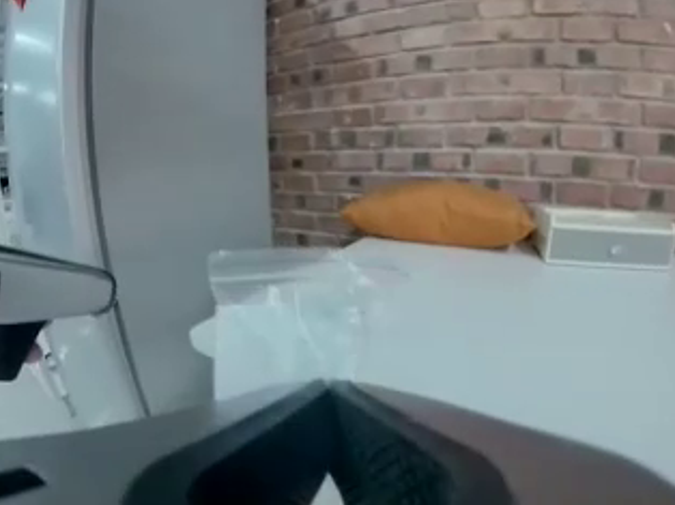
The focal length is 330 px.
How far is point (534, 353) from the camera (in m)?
0.294
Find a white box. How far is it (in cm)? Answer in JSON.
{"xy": [572, 237], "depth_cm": 50.1}
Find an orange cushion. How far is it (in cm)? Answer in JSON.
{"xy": [448, 213], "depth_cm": 61.1}
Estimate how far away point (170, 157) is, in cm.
62.9
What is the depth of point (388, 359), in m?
0.306
